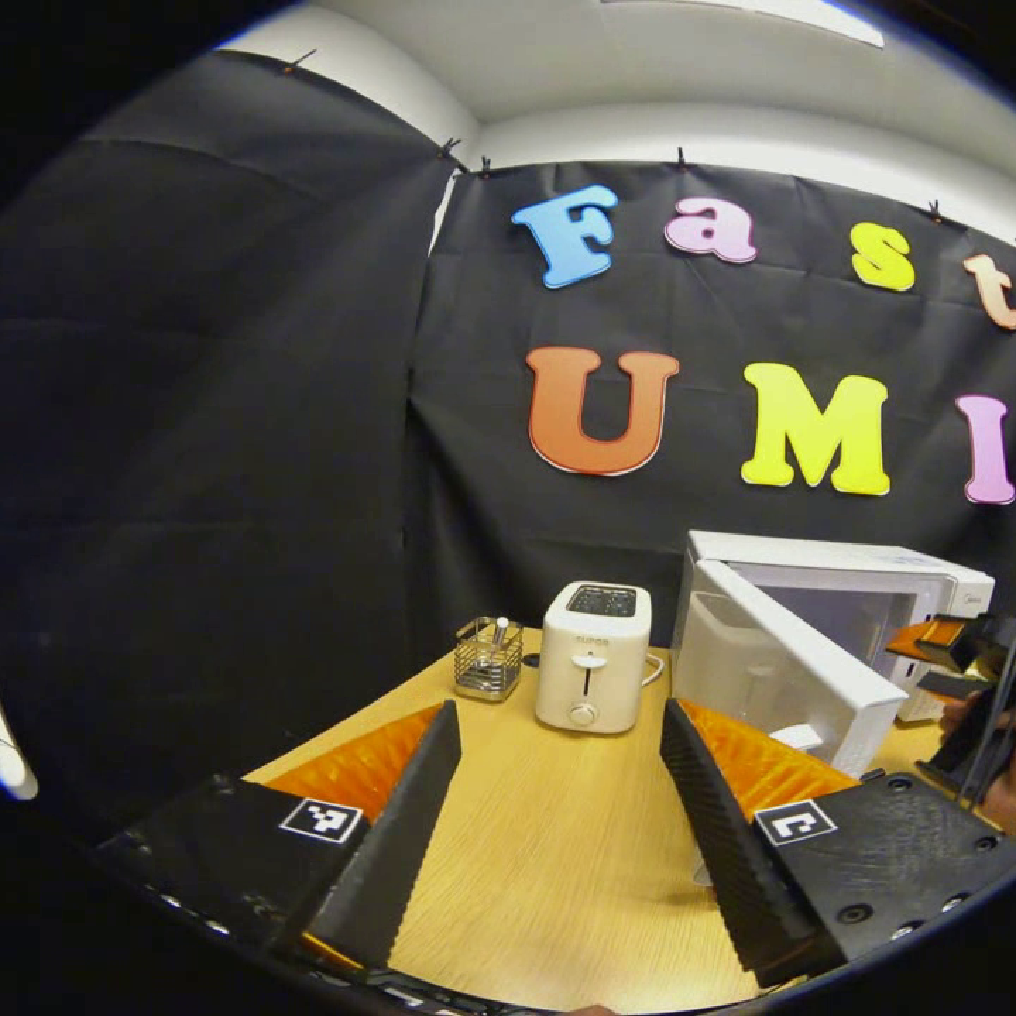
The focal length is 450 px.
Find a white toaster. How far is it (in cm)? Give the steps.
Location: (597, 618)
Opposite edges: (541, 650), (645, 663)
Apparent size = √((645 − 541)² + (663 − 650)²) = 105 px
Actual size ≈ 11.4 cm
Depth = focal length × actual size ÷ apparent size = 450 × 11.4 ÷ 105 = 48.9 cm
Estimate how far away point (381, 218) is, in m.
0.699
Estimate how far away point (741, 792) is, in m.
0.083
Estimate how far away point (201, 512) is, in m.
0.514
